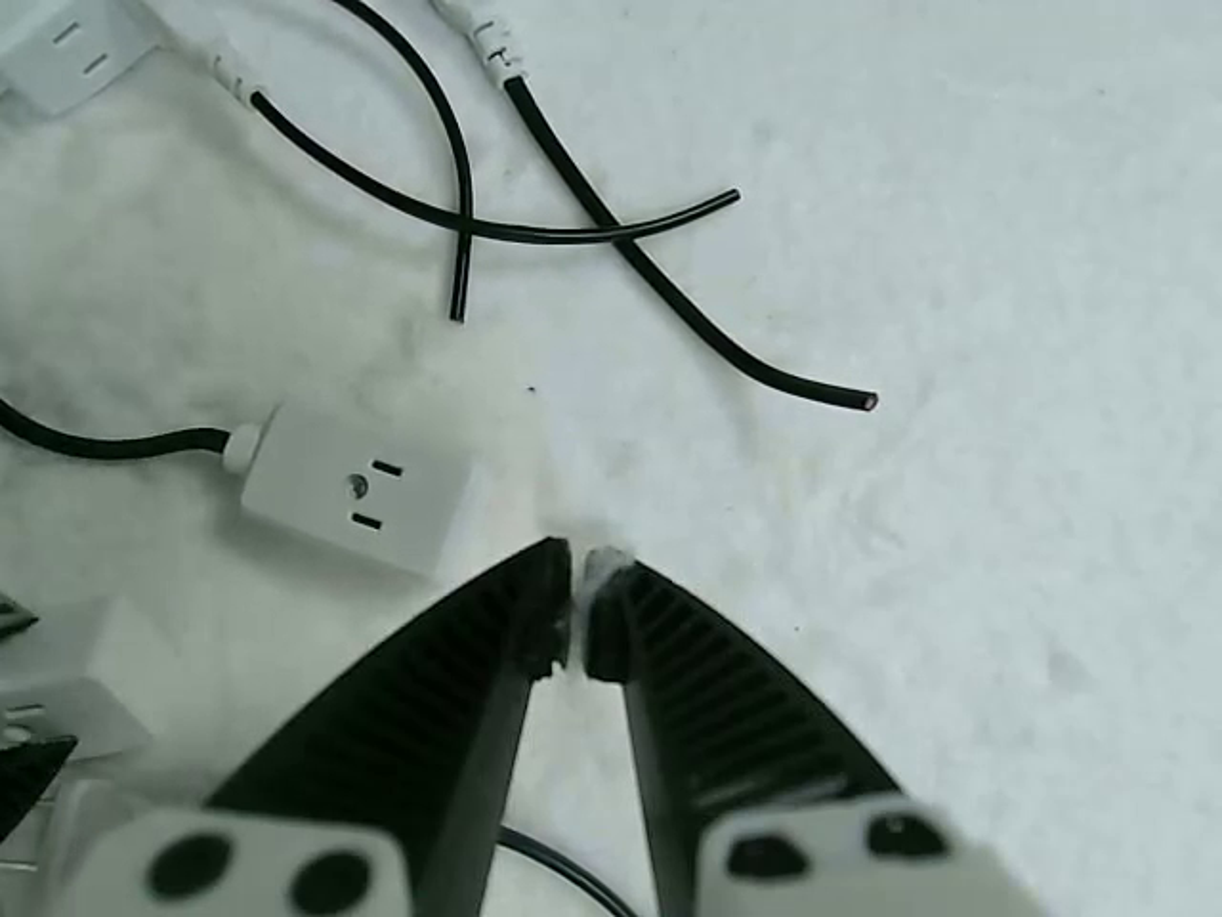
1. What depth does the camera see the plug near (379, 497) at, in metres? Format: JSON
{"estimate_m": 0.182}
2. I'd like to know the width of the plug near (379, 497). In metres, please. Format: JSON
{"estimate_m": 0.027}
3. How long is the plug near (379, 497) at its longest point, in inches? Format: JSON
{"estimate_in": 2.1}
